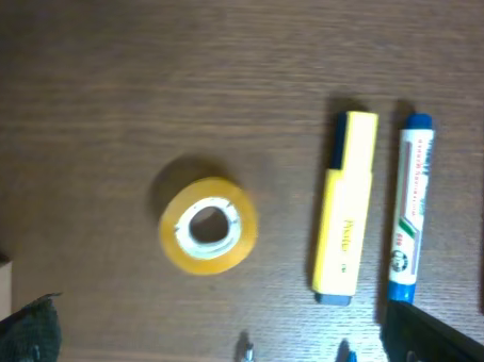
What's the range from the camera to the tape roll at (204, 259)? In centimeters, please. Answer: 20.1 cm
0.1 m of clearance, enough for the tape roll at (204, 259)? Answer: yes
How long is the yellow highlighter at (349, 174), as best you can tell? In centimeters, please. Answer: 11.6 cm
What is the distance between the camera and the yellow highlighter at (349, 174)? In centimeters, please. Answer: 19.9 cm
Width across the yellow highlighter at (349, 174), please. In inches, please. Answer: 1.0 in
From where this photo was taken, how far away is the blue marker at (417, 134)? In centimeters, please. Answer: 19.8 cm
